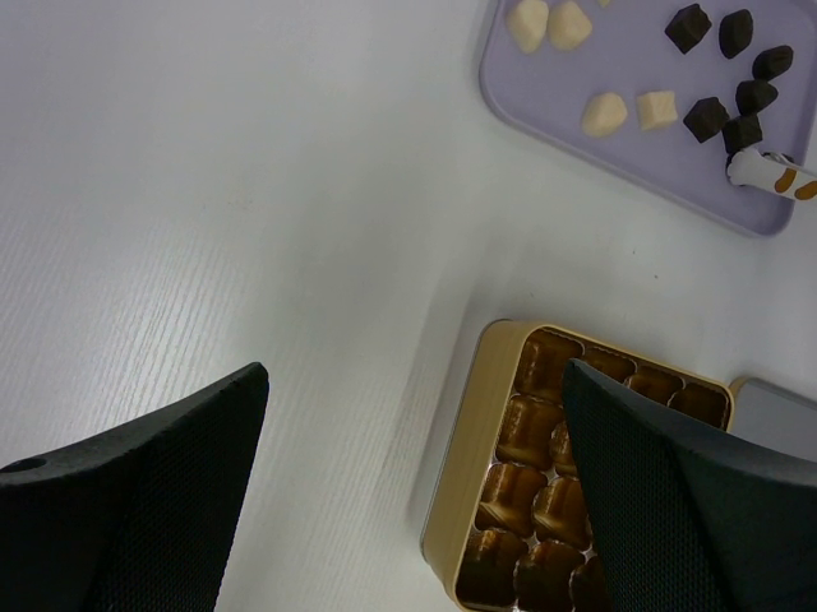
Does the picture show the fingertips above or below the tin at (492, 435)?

The fingertips appear above the tin at (492, 435) in the picture.

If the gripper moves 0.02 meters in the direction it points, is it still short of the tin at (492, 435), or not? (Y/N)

Y

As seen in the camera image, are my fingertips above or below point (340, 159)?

In the camera image, the fingertips are below point (340, 159).

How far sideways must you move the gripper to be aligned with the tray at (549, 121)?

For the tray at (549, 121): 0.100 meters right.

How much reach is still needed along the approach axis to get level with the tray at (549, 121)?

0.257 meters.

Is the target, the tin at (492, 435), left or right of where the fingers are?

right

